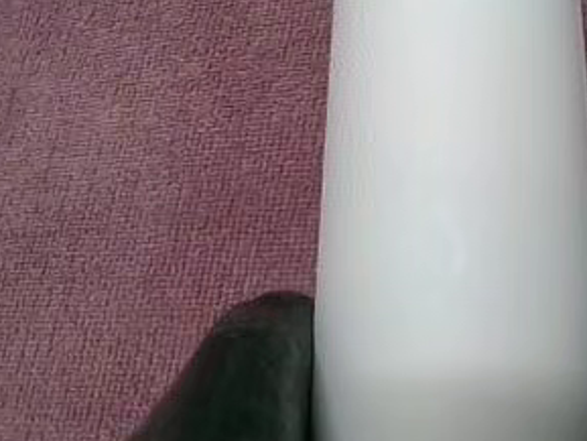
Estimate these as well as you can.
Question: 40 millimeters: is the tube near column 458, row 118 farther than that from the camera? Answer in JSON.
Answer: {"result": true}

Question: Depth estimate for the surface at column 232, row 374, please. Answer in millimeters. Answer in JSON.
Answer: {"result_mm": 72}

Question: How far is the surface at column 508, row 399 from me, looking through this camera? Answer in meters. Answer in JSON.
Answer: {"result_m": 0.07}

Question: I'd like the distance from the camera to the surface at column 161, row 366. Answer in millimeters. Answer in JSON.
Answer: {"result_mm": 124}

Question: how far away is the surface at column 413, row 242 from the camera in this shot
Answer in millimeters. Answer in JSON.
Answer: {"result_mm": 82}

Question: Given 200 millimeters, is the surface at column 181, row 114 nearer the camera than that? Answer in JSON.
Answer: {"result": true}

